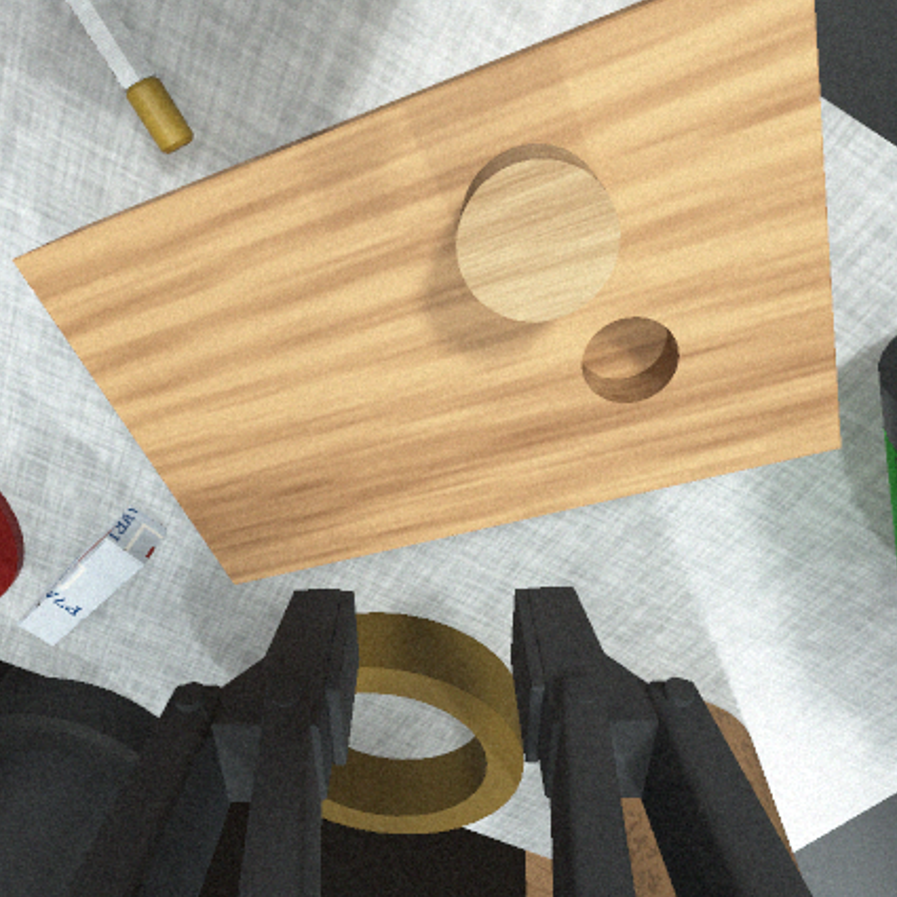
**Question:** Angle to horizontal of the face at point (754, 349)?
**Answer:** About 0°

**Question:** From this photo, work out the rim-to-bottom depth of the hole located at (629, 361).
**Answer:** About 1.2 cm

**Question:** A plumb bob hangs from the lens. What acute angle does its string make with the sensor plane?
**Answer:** About 57°

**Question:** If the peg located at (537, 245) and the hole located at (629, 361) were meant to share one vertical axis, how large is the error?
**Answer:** About 3.8 cm

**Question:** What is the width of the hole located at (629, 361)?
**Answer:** About 2.1 cm

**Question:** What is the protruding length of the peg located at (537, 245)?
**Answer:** About 1.8 cm

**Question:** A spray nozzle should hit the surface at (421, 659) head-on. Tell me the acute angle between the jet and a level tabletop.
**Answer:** About 0°

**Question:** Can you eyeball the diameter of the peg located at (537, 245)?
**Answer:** About 2.9 cm

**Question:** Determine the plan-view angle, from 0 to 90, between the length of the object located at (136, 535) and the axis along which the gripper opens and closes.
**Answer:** About 44°

